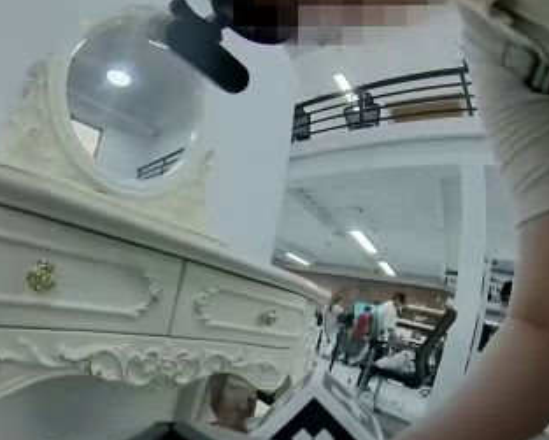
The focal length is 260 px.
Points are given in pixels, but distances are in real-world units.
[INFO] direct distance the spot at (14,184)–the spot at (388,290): 249.4 inches
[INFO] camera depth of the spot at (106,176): 24.2 inches
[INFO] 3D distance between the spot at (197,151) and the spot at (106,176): 13.9 inches
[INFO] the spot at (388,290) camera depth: 225.8 inches
